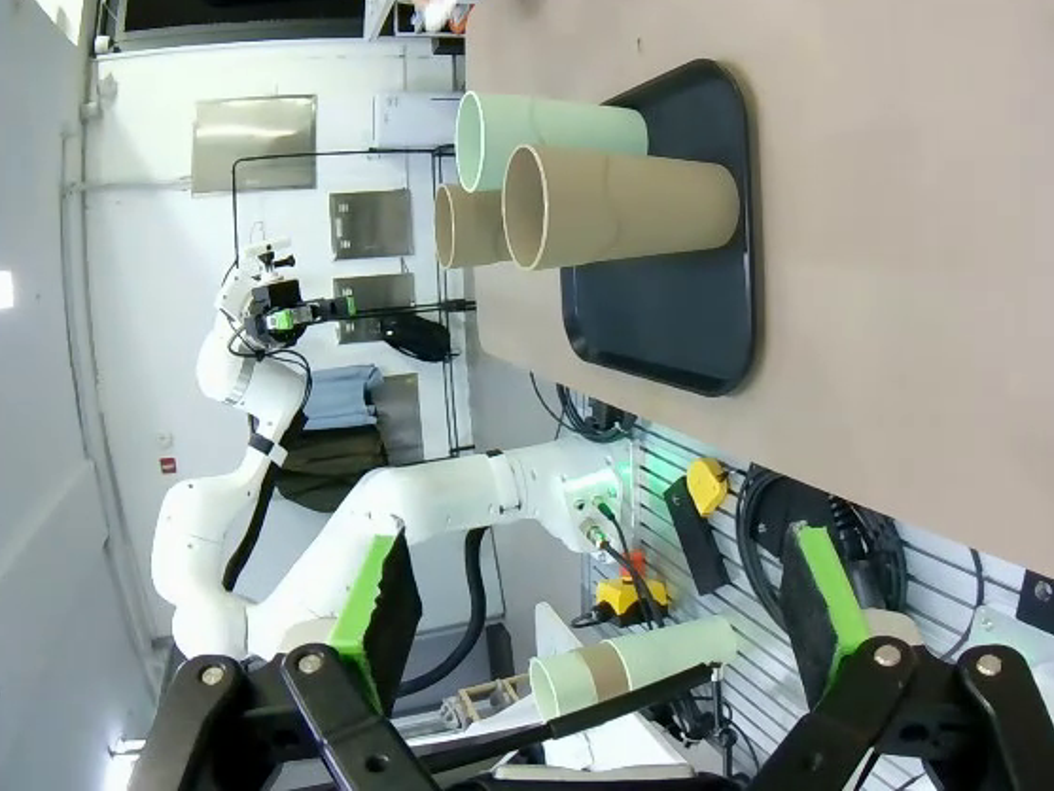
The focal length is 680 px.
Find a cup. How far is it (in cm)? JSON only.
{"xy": [494, 123], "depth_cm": 52.2}
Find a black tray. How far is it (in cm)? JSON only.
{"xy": [667, 318], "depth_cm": 60.5}
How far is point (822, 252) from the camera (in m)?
0.423
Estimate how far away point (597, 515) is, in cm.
99.5
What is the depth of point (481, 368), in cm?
423.4
